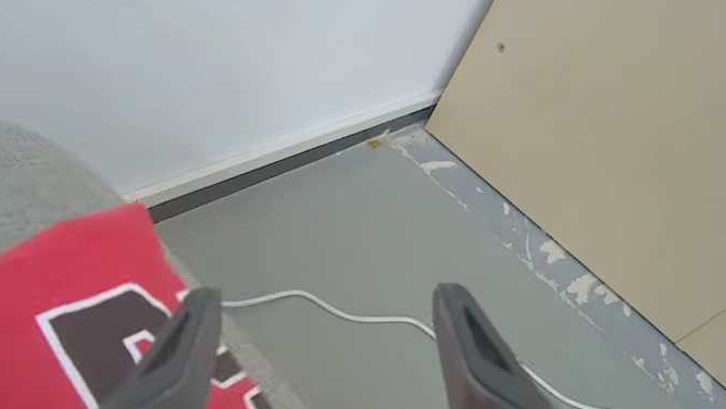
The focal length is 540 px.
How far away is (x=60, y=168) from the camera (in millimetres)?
322

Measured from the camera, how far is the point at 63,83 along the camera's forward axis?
47.4cm

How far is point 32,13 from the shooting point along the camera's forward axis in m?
0.425

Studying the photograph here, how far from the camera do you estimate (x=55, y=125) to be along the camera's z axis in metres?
0.488

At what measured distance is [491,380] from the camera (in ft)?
0.260

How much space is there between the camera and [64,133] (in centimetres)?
49.6

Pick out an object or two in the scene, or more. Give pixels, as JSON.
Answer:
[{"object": "floor", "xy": [346, 235]}]

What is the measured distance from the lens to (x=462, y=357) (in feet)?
0.280
